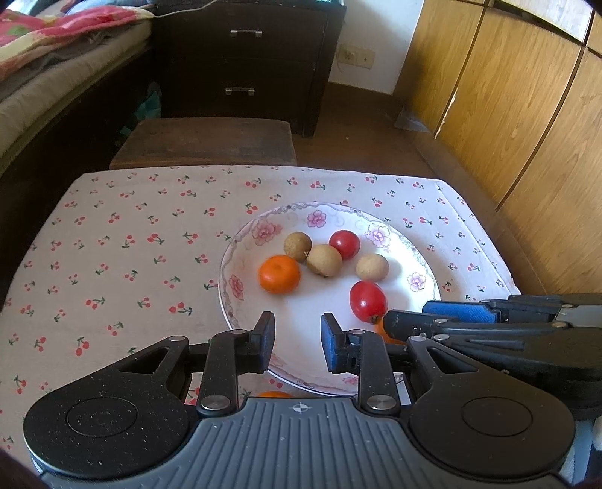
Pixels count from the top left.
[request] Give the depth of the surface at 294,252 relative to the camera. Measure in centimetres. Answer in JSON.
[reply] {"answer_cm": 24.1}
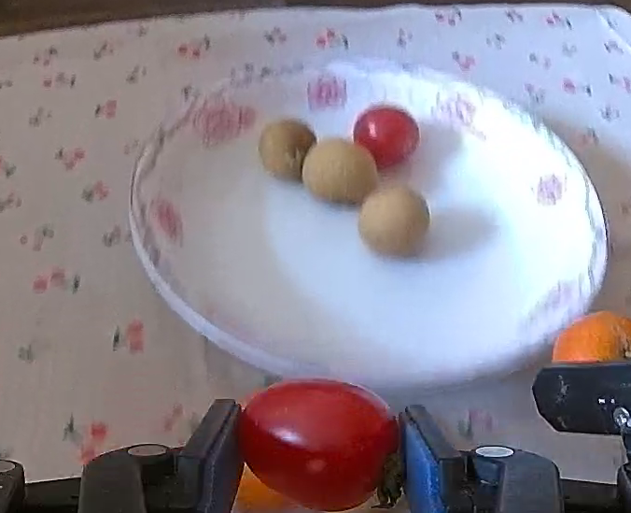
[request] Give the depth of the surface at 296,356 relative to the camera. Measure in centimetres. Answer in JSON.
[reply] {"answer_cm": 22.9}
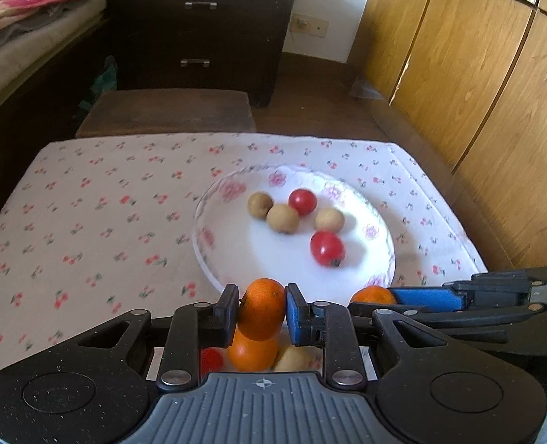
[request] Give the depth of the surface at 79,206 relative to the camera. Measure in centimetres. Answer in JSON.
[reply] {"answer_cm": 25.4}
